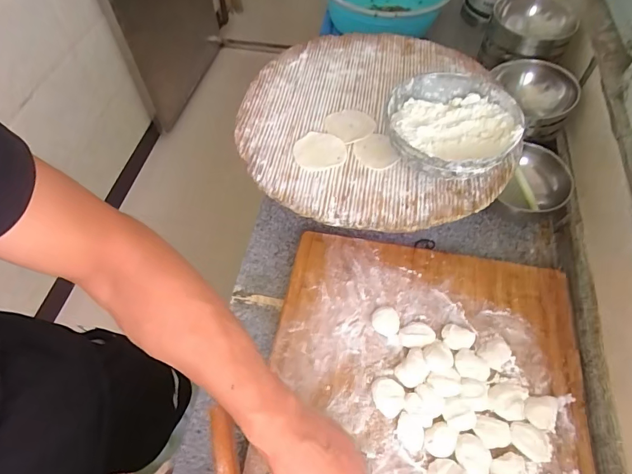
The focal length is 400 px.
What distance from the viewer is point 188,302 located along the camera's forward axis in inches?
13.62

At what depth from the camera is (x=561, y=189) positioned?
0.59 meters

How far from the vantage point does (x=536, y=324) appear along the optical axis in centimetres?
54.1

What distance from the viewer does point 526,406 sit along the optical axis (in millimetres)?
482

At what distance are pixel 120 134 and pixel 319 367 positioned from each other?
1407 millimetres

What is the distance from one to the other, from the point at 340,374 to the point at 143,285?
28.5 centimetres

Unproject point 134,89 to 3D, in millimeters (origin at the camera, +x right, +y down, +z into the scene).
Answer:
(-695, -566, 1538)

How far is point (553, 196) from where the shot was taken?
598 millimetres

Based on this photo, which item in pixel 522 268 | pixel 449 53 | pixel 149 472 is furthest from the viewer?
pixel 149 472

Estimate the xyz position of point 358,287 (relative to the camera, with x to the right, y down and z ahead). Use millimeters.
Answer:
(61, 72, 577)

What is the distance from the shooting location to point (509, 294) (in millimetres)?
560

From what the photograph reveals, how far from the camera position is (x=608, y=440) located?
44.9cm

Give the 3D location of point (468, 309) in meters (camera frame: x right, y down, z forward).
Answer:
(0.210, 0.100, 0.553)

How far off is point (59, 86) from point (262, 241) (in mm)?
1186

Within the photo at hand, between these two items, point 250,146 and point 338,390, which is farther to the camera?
point 250,146

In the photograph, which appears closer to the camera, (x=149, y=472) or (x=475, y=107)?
(x=475, y=107)

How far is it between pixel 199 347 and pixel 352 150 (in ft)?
1.18

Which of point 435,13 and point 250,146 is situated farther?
point 435,13

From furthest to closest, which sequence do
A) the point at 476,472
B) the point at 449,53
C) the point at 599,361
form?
the point at 449,53
the point at 599,361
the point at 476,472

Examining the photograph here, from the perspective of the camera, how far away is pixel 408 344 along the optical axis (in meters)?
0.53

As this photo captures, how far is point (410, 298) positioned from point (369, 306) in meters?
0.06

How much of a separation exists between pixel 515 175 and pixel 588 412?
314mm

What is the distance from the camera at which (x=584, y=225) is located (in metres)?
0.59
